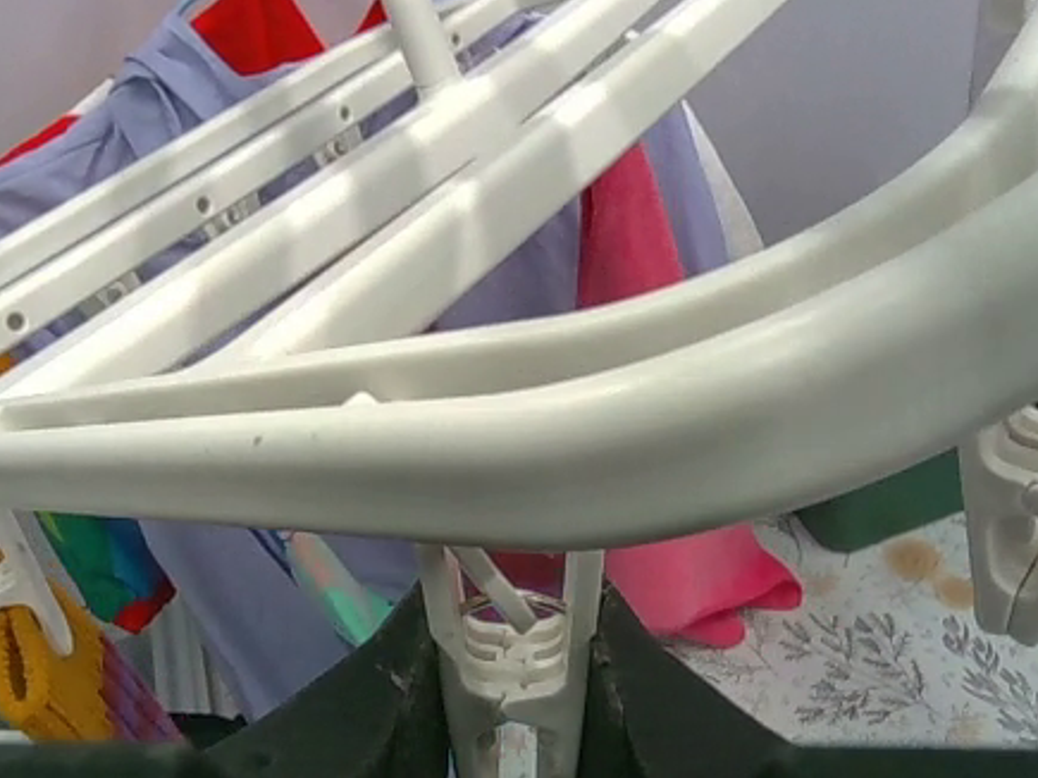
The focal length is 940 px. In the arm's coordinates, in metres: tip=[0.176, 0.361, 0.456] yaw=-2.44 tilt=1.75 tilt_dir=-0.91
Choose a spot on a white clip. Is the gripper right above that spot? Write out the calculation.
White clip: pixel (521, 655)
Going straight down, the gripper lands: below the image
Gap right in the image ≈ 0.005 m
Gap up in the image ≈ -0.032 m (measured in the arm's xy plane; from this camera angle, the point appears above the landing spot)
Image right, in the arm's axes = (cos(yaw), sin(yaw)) = (cos(-2.44), sin(-2.44)) = (-0.764, -0.645)
Image up, in the arm's axes = (-sin(yaw), cos(yaw)) = (0.645, -0.764)
Move = gap right * image right + gap up * image up = 0.005 * (-0.764, -0.645) + (-0.032) * (0.645, -0.764) = (-0.024, 0.021) m
Target = tip + move = (0.176, 0.361) + (-0.024, 0.021) = (0.152, 0.382) m
Length of the move = sqrt((-0.024)^2 + 0.021^2) = 0.032 m
Lined up (within 0.02 m)? 0.032 >= 0.02, so no
